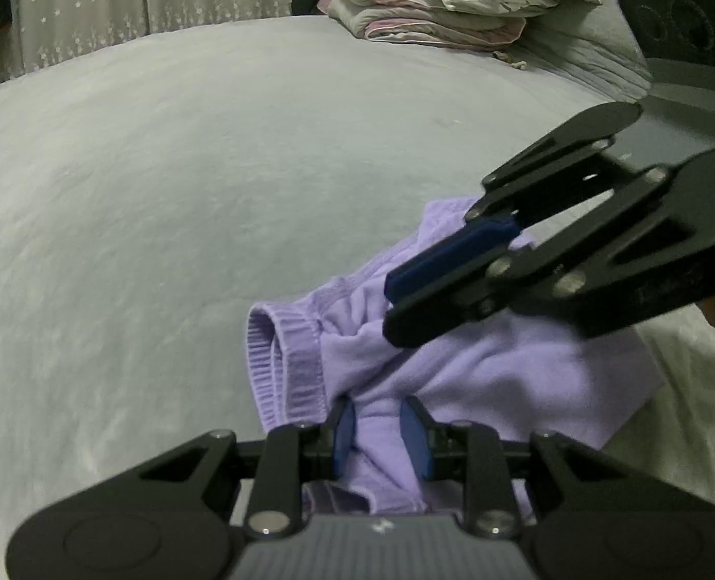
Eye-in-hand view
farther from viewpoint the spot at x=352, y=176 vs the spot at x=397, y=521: The spot at x=352, y=176.
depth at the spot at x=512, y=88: 62.5 centimetres.
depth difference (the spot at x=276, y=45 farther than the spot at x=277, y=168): 40.3 centimetres.
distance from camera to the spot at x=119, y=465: 13.4 centimetres.
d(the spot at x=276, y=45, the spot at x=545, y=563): 91.6 centimetres.
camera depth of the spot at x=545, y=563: 4.2 centimetres.
